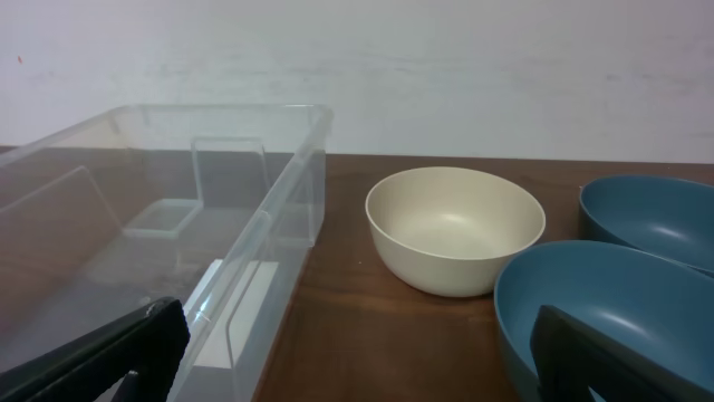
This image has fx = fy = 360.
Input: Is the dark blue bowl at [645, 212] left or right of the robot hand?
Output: Right
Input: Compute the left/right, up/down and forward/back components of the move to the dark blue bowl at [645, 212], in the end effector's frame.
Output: Right: 32.1 centimetres, down: 10.7 centimetres, forward: 28.5 centimetres
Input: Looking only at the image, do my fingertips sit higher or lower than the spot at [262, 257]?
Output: Lower
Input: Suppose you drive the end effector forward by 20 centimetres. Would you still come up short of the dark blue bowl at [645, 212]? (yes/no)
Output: Yes
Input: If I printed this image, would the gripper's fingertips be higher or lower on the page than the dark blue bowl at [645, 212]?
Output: Lower
